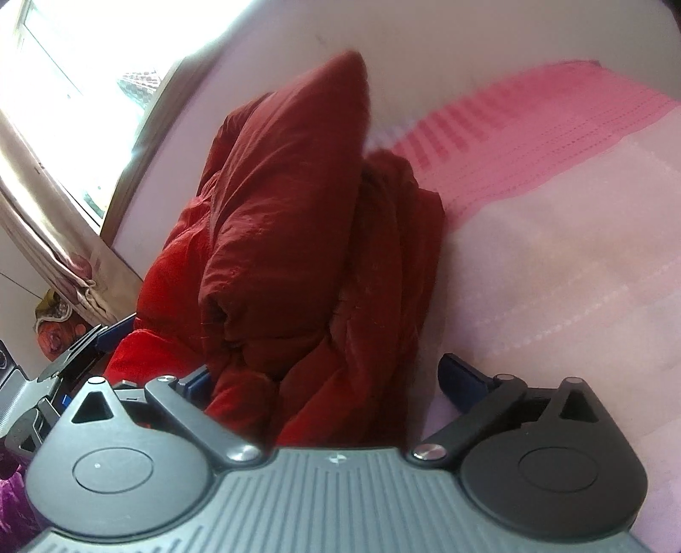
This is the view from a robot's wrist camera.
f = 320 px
What distance separates the point at (x=135, y=210) from the camera? -> roughly 746 millimeters
Find out if the point at (x=435, y=509) is farther than 80 millimeters from the camera -> nope
Which is the closer of the two, the point at (x=502, y=82) or the point at (x=188, y=465)? -> the point at (x=188, y=465)
